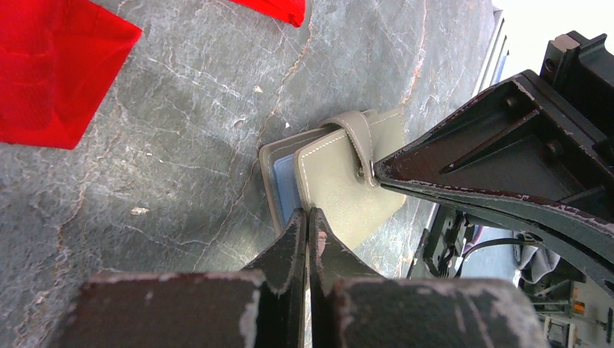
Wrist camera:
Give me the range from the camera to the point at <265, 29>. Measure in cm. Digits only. 14.6
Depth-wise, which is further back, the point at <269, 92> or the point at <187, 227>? point at <269, 92>
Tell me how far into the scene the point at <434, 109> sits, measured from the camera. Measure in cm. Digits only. 29.9
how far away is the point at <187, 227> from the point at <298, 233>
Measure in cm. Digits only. 4.8
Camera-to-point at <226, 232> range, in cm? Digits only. 13.8
